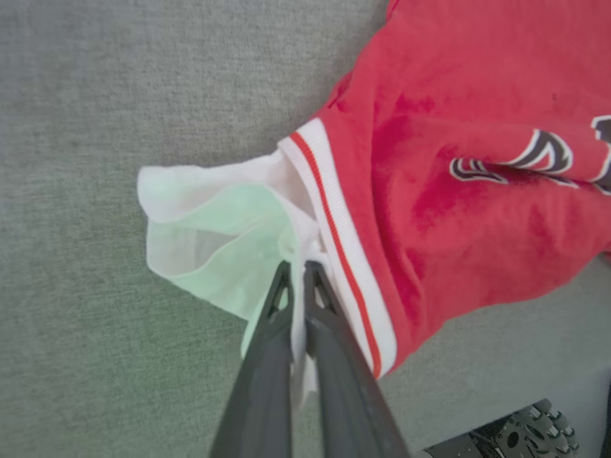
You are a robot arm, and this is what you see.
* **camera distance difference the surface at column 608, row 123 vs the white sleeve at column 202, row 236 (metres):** 0.063
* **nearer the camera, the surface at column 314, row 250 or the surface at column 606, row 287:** surface at column 314, row 250
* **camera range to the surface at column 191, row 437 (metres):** 0.125
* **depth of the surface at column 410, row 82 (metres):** 0.125
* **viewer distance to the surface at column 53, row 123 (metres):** 0.098
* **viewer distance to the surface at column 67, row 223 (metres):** 0.102
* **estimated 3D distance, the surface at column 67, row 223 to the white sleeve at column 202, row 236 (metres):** 0.045
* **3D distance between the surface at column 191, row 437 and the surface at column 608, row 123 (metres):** 0.263
